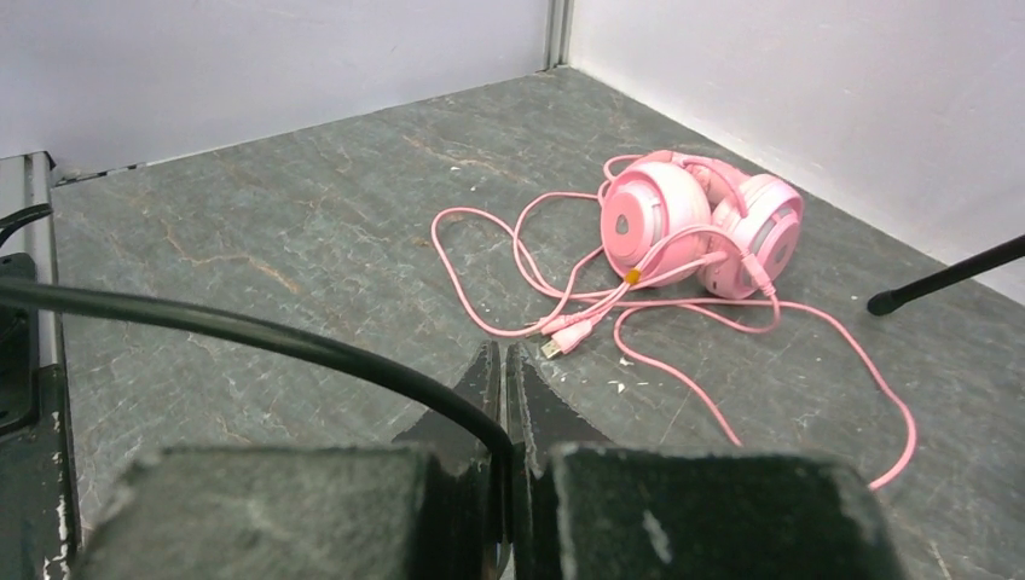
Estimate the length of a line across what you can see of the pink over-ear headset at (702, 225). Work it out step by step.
Physical span ~ 15.7 cm
Edges: (602, 207), (796, 243)
Span in the image = sqrt((796 - 602)**2 + (243 - 207)**2) = 197 px
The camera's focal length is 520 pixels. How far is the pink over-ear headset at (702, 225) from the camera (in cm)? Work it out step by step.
Depth = focal length * physical span / span in the image = 520 * 15.7 / 197 = 41.4 cm
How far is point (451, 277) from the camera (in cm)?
45.9
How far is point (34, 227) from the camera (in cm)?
48.7
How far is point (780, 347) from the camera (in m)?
0.416
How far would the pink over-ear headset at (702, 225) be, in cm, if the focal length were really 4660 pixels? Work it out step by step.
Depth = focal length * physical span / span in the image = 4660 * 15.7 / 197 = 371.4 cm
